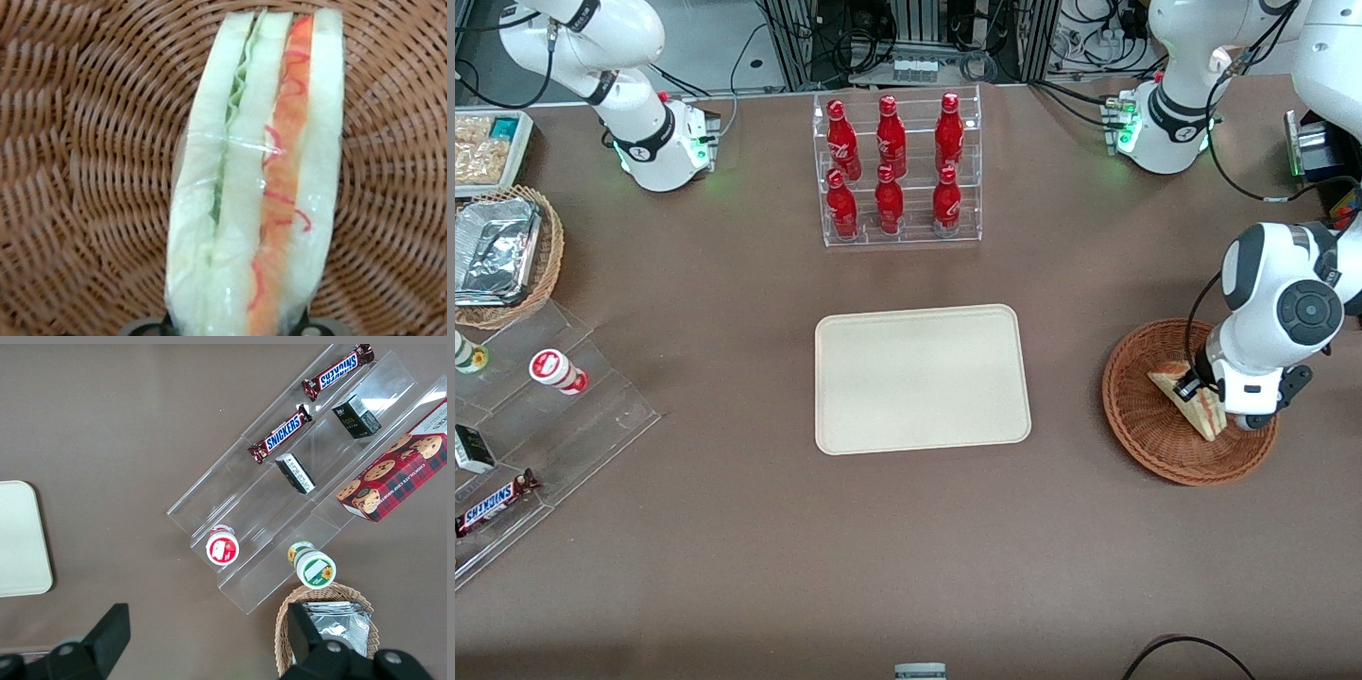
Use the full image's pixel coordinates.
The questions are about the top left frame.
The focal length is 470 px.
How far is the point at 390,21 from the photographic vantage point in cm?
19.9

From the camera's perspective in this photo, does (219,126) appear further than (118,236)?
No

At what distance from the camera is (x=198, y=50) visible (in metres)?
0.221

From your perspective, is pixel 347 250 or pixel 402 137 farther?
pixel 347 250

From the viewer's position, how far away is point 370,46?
0.203m

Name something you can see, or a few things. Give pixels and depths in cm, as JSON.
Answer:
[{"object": "sandwich", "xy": [259, 202], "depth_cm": 14.5}]

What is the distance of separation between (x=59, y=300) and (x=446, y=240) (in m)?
0.195

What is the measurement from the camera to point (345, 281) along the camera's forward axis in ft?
0.775

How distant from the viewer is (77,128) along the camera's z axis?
24.5 cm

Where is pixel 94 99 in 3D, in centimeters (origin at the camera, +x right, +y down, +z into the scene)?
(-6.3, -3.4, 24.0)

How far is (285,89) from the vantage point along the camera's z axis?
16.3 centimetres

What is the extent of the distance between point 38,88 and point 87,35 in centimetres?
3.4

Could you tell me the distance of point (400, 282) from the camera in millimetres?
231

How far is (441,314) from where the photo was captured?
0.742 feet

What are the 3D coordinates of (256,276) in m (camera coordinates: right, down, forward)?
(0.010, 0.031, 0.135)

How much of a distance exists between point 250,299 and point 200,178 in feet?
0.133

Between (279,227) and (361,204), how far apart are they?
9.6 cm
